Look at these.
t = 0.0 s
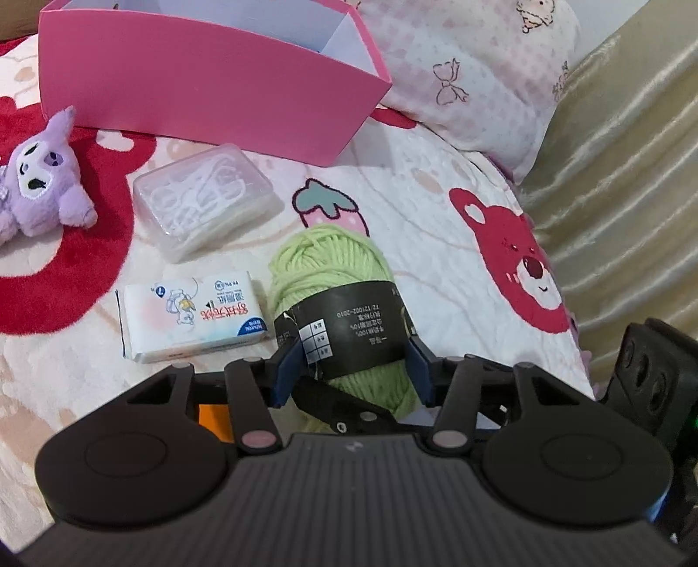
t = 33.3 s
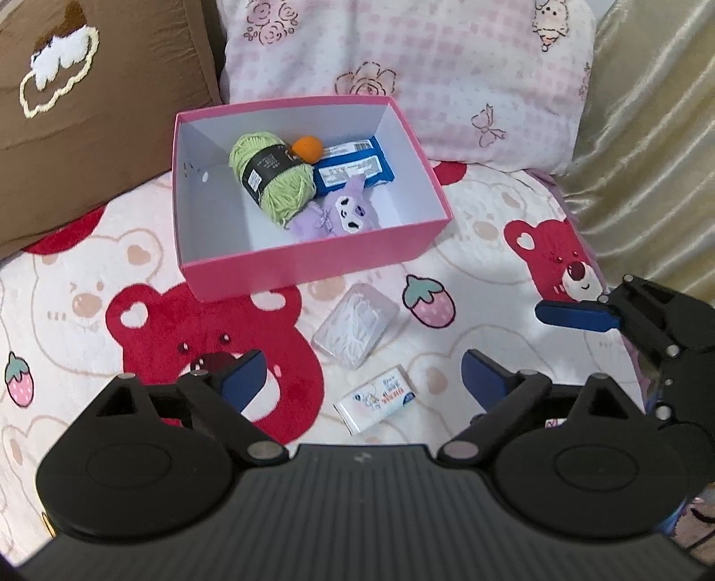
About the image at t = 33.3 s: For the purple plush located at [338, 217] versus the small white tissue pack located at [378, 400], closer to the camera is the small white tissue pack.
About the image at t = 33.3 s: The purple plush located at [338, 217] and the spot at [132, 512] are thirty-four centimetres apart.
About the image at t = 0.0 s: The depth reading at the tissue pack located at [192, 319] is fourteen centimetres.
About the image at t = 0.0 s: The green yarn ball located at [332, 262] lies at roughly seventeen centimetres from the camera.
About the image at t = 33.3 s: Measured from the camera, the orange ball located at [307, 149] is thirty-seven centimetres away.
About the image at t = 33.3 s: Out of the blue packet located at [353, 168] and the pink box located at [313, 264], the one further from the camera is the blue packet.
